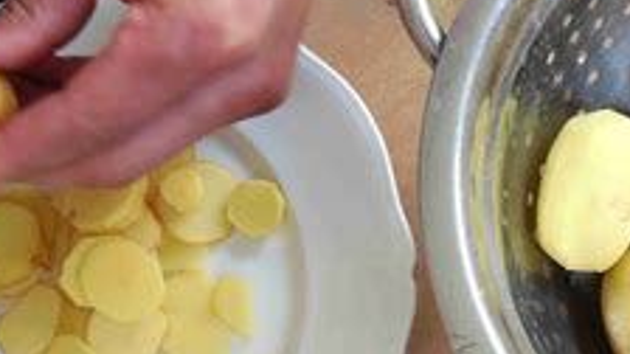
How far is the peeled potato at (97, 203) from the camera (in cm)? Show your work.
Edges: (56, 206), (147, 192)
True span ≈ 4.5 cm
Apparent span = sqrt((147 - 56)^2 + (206 - 192)^2) = 92 px
Focal length ≈ 1240 px
Depth = focal length * true span / apparent span = 1240 * 4.5 / 92 = 60.7 cm
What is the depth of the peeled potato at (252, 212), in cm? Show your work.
Edges: (225, 208), (287, 208)
True span ≈ 3.3 cm
Apparent span = 287 - 225 = 62 px
Depth = focal length * true span / apparent span = 1240 * 3.3 / 62 = 66.0 cm
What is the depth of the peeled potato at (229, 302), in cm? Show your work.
Edges: (235, 275), (235, 335)
True span ≈ 3.1 cm
Apparent span = 335 - 275 = 60 px
Depth = focal length * true span / apparent span = 1240 * 3.1 / 60 = 64.1 cm
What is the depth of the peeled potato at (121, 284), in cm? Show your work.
Edges: (121, 237), (121, 323)
True span ≈ 4.3 cm
Apparent span = 323 - 237 = 86 px
Depth = focal length * true span / apparent span = 1240 * 4.3 / 86 = 62.0 cm
